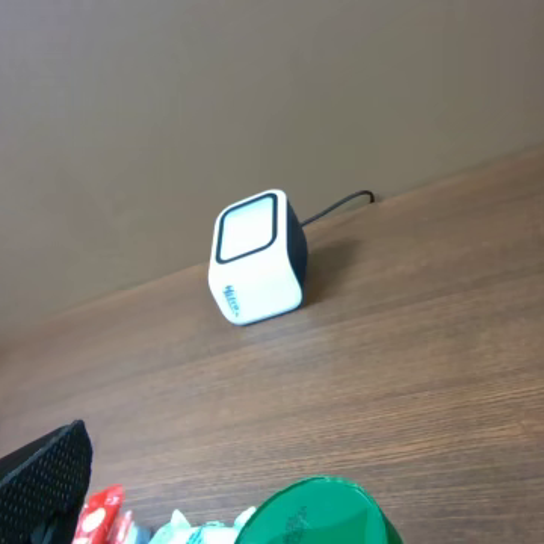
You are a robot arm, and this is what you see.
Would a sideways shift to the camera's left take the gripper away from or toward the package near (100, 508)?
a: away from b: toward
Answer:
b
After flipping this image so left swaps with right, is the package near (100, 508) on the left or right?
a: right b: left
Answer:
a
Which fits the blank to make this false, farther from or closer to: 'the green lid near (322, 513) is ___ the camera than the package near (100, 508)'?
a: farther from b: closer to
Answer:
a
